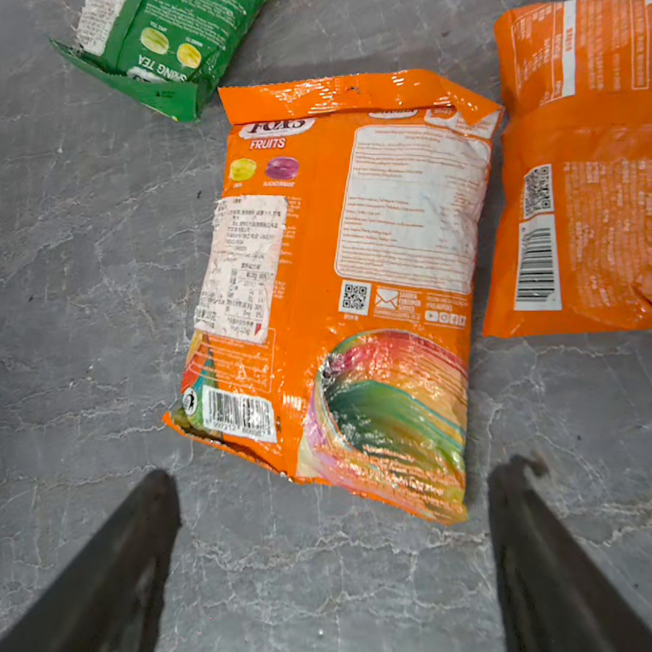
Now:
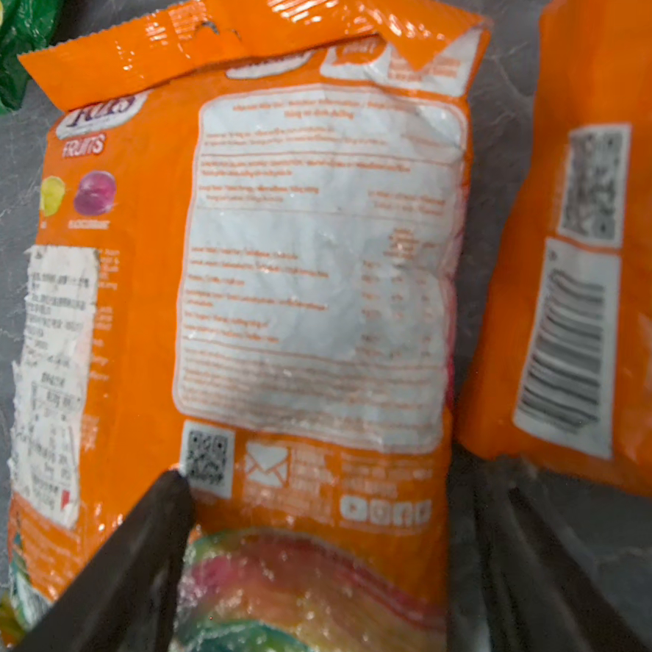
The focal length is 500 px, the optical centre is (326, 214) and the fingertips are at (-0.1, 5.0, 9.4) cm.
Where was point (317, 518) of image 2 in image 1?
[412, 322]
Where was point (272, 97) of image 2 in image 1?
[398, 128]
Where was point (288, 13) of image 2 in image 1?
[405, 90]
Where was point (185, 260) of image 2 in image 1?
[345, 203]
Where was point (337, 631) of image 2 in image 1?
[418, 374]
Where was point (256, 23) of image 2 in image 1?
[384, 92]
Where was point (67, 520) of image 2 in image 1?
[259, 339]
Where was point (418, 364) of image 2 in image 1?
[463, 255]
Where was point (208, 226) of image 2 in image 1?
[358, 187]
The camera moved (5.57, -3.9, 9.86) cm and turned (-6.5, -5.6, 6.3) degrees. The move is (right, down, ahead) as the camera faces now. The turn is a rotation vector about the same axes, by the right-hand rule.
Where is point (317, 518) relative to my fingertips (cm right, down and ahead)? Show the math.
Match in image 1: (412, 322)
Lens distortion: small
With the camera's turn undone = (412, 322) rotated by (6.5, 5.6, -6.3) degrees = (470, 253)
Shift in y = 253 - 518 = -265 px
Pixels from centre = 253 - 214 = 39 px
Depth = (focal length * move down - pixels from centre * move ahead) / shift = (500 * (-3.9) - 39 * 9.86) / (-265) = (-1950 - 384.54) / (-265) = -2334.54 / (-265) = 8.8 cm
Right of the camera: about -0.2 cm
Down from the camera: about 5.0 cm
From the fingertips = (right, down, depth) - fingertips = (-0.2, 5.0, 8.8) - (-0.1, 5.0, 9.4) = (-0.1, 0.0, -0.6) cm
Between the fingers? yes
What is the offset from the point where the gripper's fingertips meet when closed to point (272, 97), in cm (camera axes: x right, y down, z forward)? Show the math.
Match in image 1: (398, 128)
Lens distortion: small
With the camera's turn undone = (398, 128) rotated by (6.5, 5.6, -6.3) degrees = (438, 55)
Shift in x = 438 - 272 = 166 px
Pixels from centre = 438 - 326 = 112 px
Depth = (focal length * move right - pixels from centre * move ahead) / shift = (500 * 5.57 - 112 * 9.86) / 166 = (2785 - 1104.32) / 166 = 1680.68 / 166 = 10.1 cm
Right of the camera: about -1.1 cm
Down from the camera: about -2.2 cm
From the fingertips = (right, down, depth) - fingertips = (-1.1, -2.2, 10.1) - (-0.1, 5.0, 9.4) = (-1.0, -7.2, 0.7) cm
Between the fingers? no
